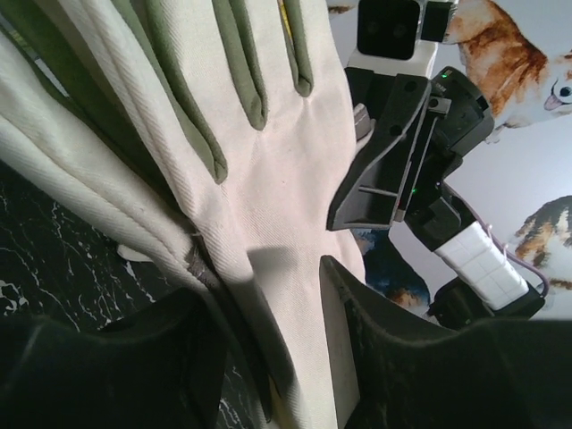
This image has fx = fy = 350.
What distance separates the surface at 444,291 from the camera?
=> roughly 518 millimetres
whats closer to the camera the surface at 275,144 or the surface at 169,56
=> the surface at 169,56
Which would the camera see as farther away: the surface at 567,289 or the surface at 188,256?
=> the surface at 567,289
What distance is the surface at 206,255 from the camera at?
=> roughly 98 millimetres
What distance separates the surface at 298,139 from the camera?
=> roughly 158 millimetres
